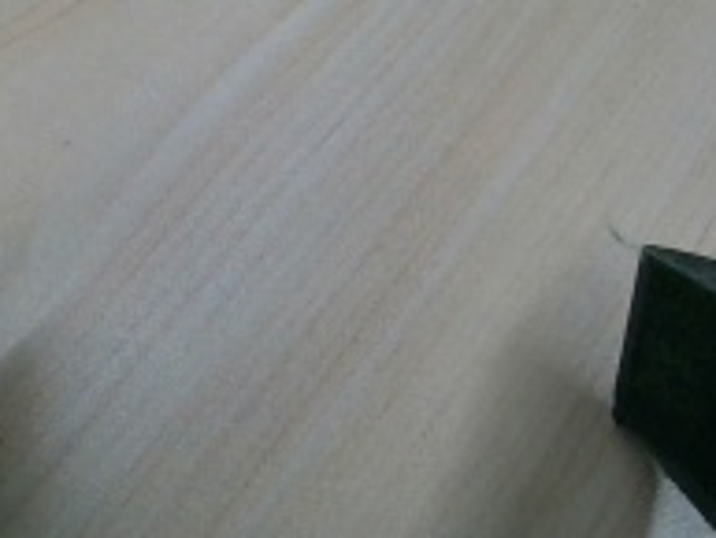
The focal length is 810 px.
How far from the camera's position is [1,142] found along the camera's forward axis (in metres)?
0.115

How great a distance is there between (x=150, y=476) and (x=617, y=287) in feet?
0.225

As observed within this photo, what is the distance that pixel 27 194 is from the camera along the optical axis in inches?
4.40

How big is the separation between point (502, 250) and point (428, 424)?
0.028 metres

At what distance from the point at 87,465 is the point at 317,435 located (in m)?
0.029

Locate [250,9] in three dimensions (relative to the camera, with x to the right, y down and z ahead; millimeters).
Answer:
(-18, -44, 133)

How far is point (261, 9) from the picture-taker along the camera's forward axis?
13.3cm

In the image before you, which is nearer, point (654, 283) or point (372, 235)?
point (654, 283)

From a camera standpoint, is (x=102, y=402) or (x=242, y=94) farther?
(x=242, y=94)

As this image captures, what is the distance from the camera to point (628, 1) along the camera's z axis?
5.67 inches

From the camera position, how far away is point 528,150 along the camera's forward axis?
127 mm

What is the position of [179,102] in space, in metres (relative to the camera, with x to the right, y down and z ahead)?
(-0.028, -0.026, 0.123)

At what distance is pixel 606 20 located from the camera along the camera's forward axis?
0.464 ft

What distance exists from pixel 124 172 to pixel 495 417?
2.44 inches

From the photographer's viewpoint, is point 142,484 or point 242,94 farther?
point 242,94

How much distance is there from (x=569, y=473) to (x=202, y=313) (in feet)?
0.166

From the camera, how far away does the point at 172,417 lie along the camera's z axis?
0.331ft

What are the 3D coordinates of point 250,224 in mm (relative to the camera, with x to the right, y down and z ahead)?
(-16, -6, 115)

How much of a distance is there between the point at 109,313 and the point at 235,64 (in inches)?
1.83

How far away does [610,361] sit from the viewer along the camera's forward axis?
113 millimetres

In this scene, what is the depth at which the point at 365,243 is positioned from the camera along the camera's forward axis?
0.116 metres
